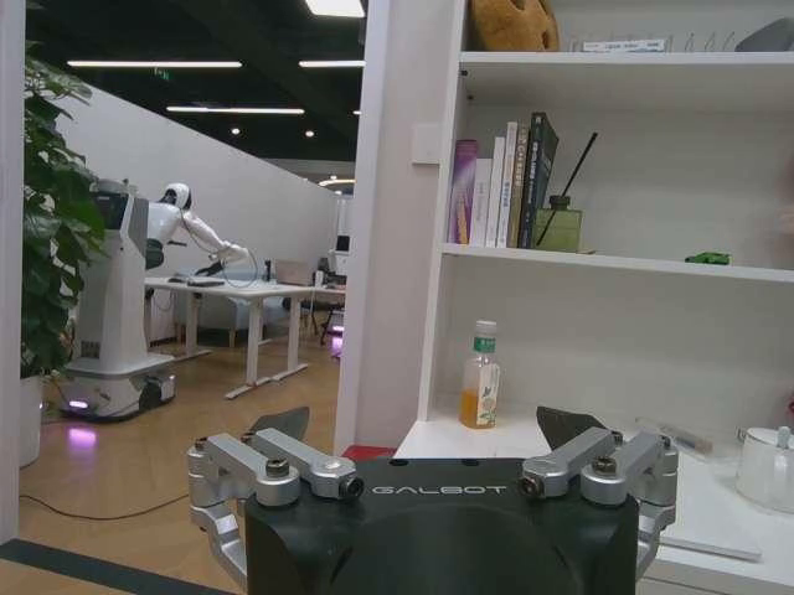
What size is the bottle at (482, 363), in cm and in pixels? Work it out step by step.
Real size ≈ 20.1 cm
Edges: (475, 428), (487, 321)
Size in pixels = √((487 - 475)² + (428 - 321)²) = 108 px
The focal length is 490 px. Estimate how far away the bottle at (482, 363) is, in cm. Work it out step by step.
Distance = focal length × real size / size in pixels = 490 × 20.1 / 108 = 91.2 cm
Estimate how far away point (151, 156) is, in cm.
423.5
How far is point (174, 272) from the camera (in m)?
4.343
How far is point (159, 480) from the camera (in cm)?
210.2
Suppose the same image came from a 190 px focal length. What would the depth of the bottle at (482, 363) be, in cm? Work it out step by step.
Distance = focal length × real size / size in pixels = 190 × 20.1 / 108 = 35.4 cm
